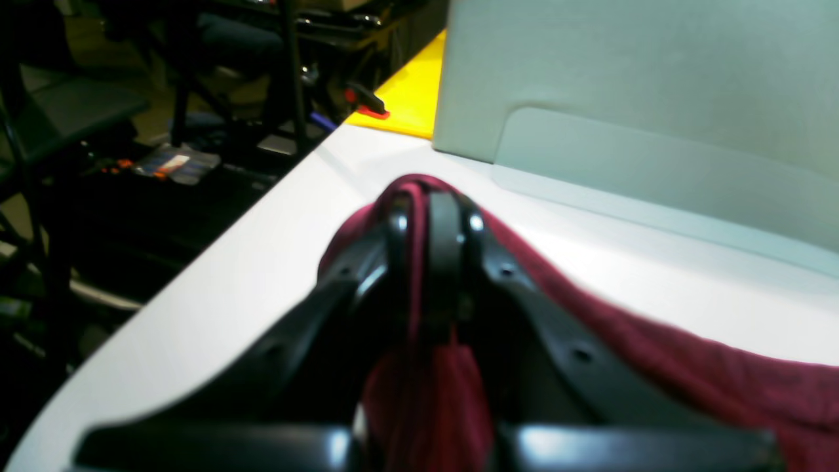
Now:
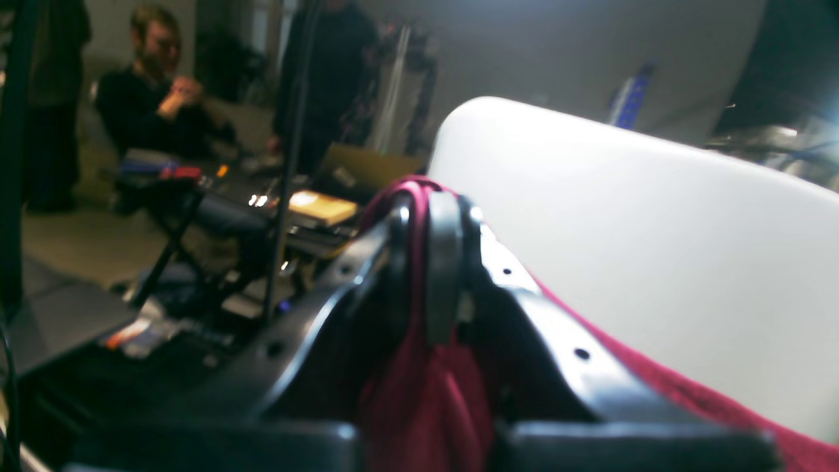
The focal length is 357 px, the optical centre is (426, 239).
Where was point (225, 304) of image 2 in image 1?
[261, 145]
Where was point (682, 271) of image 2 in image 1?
out of view
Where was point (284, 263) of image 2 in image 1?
[304, 67]
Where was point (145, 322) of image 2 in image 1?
[186, 156]
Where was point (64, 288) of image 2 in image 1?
[65, 83]
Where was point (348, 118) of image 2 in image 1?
out of view
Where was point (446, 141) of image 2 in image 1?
out of view
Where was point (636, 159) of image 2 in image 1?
out of view
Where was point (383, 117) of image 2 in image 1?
out of view
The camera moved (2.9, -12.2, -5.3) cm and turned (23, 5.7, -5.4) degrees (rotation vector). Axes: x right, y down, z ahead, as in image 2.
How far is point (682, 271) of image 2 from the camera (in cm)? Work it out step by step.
In image 1: out of view, so can't triangulate
Depth ≈ 47.6 cm
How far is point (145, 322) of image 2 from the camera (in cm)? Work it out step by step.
In image 1: (186, 156)
Lens distortion: small
Corrected for the turn = (186, 156) rotated by (-23, -5.7, 5.4) degrees = (140, 275)
Parallax in y = 275 − 322 = -47 px
Pixels from centre = 275 − 239 = 36 px
Depth = (focal length × move down − pixels from centre × move ahead) ÷ parallax = (357 × (-12.2) − 36 × (-5.3)) ÷ (-47) = (-4355.4 − (-190.8)) ÷ (-47) = -4164.6 ÷ (-47) = 88.6 cm
